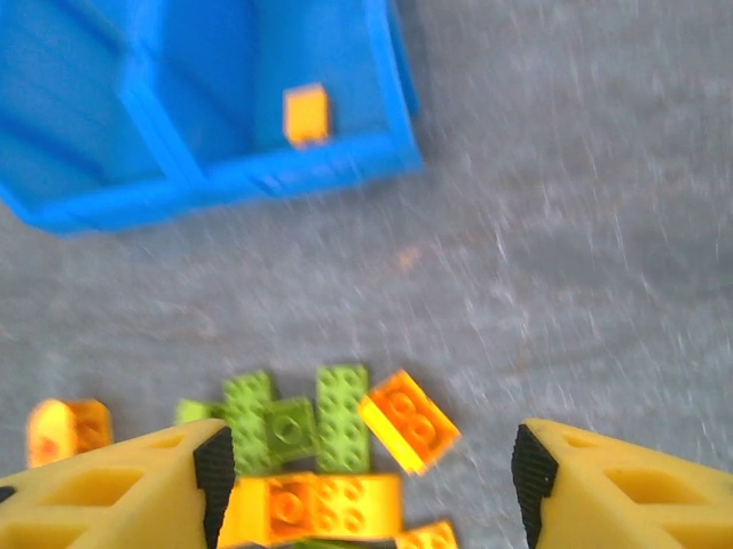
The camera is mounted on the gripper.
Which way should the camera pan to bring the blue tray located at (141, 105) to the middle of the frame: right or left?
left
Ignoring the half of the frame that the part of the blue tray located at (141, 105) is missing from, which half remains to look at, right or left?
left
